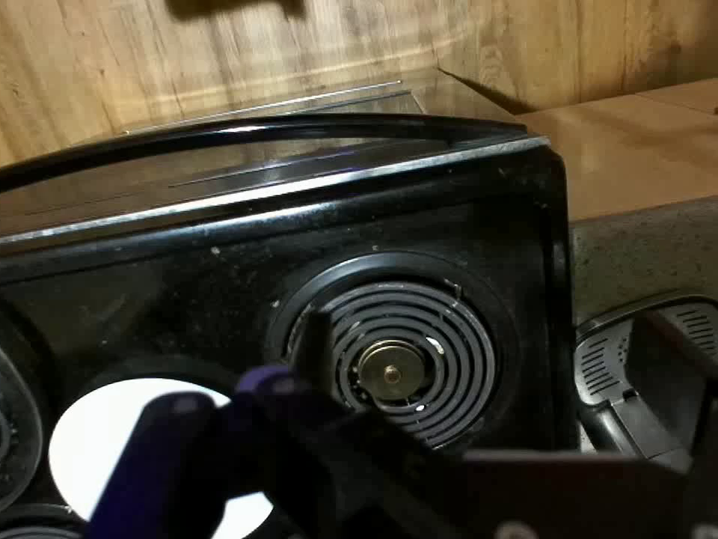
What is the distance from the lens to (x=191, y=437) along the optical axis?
99mm

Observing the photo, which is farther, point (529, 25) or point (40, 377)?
point (529, 25)

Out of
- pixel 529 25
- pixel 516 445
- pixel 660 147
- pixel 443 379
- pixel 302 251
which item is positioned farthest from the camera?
pixel 529 25

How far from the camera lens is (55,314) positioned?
0.50 meters

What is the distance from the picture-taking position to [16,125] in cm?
135.9

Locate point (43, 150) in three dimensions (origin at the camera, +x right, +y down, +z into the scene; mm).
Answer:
(-782, -294, 1386)

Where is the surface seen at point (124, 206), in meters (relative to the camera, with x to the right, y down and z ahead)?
(-0.208, -0.056, 0.495)

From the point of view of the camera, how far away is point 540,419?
546 mm

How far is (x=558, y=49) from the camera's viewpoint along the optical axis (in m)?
1.28

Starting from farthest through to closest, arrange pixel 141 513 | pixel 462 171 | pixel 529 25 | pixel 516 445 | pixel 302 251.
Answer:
pixel 529 25, pixel 516 445, pixel 302 251, pixel 462 171, pixel 141 513

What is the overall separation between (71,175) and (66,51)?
94.4 cm

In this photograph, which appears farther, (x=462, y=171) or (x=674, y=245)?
(x=674, y=245)

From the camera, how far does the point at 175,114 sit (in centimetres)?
134.1

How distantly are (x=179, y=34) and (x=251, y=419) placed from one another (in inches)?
52.57

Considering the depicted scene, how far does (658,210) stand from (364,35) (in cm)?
92.4

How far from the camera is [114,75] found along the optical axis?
1.30 metres

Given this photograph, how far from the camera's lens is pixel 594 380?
0.56 m

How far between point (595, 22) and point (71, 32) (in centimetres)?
119.6

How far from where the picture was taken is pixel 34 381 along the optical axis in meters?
0.51

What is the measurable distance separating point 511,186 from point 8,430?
52.0 centimetres

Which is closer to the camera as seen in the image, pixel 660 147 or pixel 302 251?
pixel 302 251

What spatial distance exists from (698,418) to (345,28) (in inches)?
50.19

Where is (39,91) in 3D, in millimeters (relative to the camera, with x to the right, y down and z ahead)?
(-754, -420, 1321)
